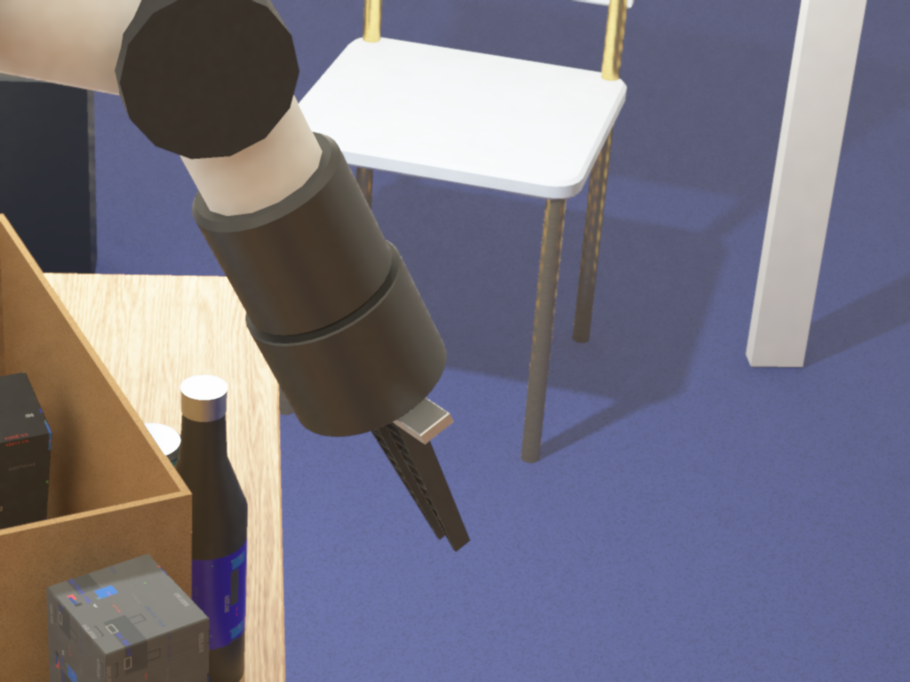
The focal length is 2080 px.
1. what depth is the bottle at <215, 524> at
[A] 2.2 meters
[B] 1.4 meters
B
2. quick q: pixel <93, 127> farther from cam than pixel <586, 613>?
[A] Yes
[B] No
A
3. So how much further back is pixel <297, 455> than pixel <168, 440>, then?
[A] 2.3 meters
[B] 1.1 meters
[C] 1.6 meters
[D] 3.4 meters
C
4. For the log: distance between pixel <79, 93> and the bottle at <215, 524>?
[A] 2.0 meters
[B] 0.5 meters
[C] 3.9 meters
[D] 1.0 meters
A
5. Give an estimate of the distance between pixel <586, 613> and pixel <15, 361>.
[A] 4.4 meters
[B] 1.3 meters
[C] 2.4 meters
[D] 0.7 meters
B
